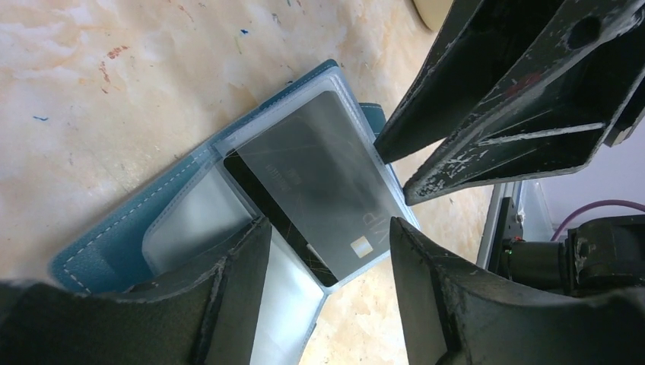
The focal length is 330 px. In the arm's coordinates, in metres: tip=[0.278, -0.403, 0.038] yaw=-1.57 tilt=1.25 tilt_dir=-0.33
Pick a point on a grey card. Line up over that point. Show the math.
Grey card: at (319, 191)
Going straight down, the gripper lands at: (318, 226)
Error right in the image ≈ -0.005 m
Error up in the image ≈ 0.015 m
Image right, in the arm's axes = (cos(yaw), sin(yaw)) = (cos(-1.57), sin(-1.57)) = (0.001, -1.000)
Image up, in the arm's axes = (-sin(yaw), cos(yaw)) = (1.000, 0.001)
Move = error right * image right + error up * image up = -0.005 * (0.001, -1.000) + 0.015 * (1.000, 0.001) = (0.015, 0.005) m
New position = tip + move = (0.278, -0.403) + (0.015, 0.005) = (0.293, -0.398) m
Length of the move = sqrt(0.015^2 + 0.005^2) = 0.016 m
Already lined up (within 0.02 m)? 0.016 < 0.02, so yes
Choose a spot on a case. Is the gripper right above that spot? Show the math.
Case: at (114, 243)
Going straight down, the gripper lands at: (318, 226)
Error right in the image ≈ -0.078 m
Error up in the image ≈ -0.011 m
Image right, in the arm's axes = (cos(yaw), sin(yaw)) = (cos(-1.57), sin(-1.57)) = (0.001, -1.000)
Image up, in the arm's axes = (-sin(yaw), cos(yaw)) = (1.000, 0.001)
Move = error right * image right + error up * image up = -0.078 * (0.001, -1.000) + (-0.011) * (1.000, 0.001) = (-0.011, 0.078) m
New position = tip + move = (0.278, -0.403) + (-0.011, 0.078) = (0.267, -0.325) m
Length of the move = sqrt((-0.011)^2 + 0.078^2) = 0.079 m
Lined up (within 0.02 m)? 0.079 >= 0.02, so no
